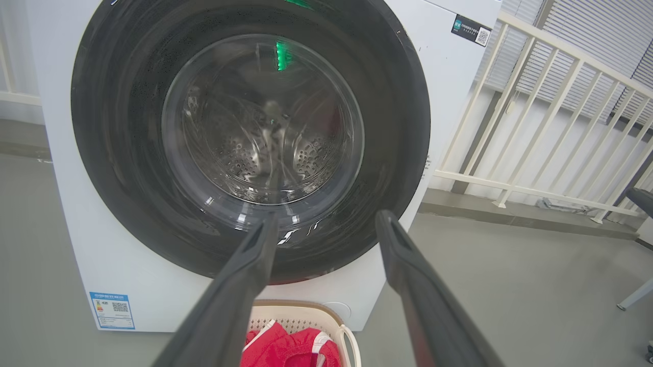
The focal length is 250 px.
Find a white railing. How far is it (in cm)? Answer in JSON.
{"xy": [595, 197], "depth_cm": 167.3}
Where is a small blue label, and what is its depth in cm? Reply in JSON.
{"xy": [109, 320], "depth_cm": 46.6}
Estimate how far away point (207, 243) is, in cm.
41.5
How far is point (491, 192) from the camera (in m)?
1.590
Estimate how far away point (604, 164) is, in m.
1.549
